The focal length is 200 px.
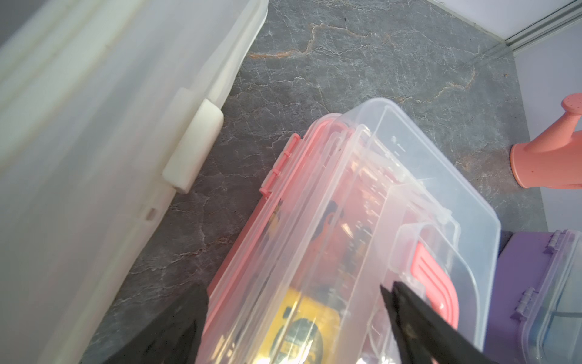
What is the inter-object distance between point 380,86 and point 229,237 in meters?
0.281

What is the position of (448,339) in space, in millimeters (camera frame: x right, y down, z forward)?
(48, 46, 62)

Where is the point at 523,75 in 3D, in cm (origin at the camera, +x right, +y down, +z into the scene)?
(59.0, -25.0, 51.9)

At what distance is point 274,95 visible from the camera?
8.93 inches

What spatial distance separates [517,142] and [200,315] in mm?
687

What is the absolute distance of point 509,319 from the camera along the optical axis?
26.2 centimetres

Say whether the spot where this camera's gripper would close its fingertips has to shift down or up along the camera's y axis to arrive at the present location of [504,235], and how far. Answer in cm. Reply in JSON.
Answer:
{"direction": "down", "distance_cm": 4.9}

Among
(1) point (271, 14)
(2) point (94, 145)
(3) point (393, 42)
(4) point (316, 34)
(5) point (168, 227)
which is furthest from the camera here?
(3) point (393, 42)

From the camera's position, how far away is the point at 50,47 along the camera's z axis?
59 millimetres

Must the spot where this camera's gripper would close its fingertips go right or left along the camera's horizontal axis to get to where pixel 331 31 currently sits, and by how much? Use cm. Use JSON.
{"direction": "right", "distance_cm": 5.2}

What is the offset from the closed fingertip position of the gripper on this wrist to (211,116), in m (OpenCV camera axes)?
(-0.046, -0.084, 0.021)

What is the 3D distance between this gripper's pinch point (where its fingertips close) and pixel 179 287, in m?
0.123

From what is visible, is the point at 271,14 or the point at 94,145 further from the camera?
the point at 271,14

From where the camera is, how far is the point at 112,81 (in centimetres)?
6.5

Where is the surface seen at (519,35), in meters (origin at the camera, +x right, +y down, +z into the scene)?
(0.587, -0.350, 0.525)

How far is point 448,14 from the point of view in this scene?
41.2 centimetres

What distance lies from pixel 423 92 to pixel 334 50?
0.180m

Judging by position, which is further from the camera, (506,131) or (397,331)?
(506,131)

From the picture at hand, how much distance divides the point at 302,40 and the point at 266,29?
47 mm

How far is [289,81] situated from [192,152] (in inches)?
6.56

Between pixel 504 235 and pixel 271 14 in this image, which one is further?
pixel 504 235

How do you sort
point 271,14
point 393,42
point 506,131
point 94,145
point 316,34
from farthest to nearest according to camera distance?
1. point 506,131
2. point 393,42
3. point 316,34
4. point 271,14
5. point 94,145

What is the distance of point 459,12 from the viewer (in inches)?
17.09

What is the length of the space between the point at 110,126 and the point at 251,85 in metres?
0.170

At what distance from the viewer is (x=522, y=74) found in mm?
520

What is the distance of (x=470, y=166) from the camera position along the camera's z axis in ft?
1.216

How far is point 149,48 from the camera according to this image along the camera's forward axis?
0.240 ft
